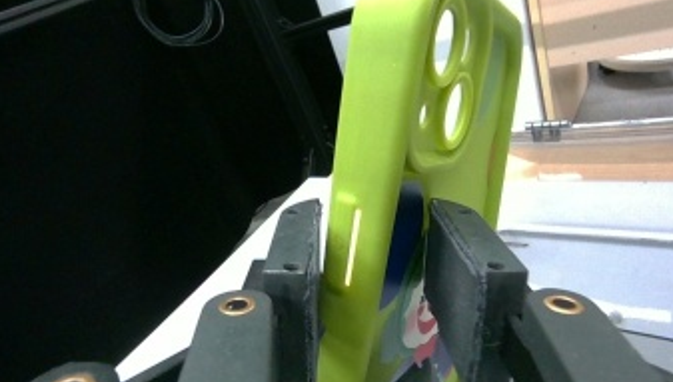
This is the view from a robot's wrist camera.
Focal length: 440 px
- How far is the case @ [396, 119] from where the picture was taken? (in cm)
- 7.0cm.
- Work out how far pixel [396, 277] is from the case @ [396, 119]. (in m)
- 0.040m.
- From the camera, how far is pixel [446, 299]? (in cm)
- 8.4cm.
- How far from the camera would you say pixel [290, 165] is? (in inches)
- 67.5in.
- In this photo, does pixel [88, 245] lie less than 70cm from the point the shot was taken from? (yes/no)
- No.
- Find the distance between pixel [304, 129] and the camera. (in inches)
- 64.5in.
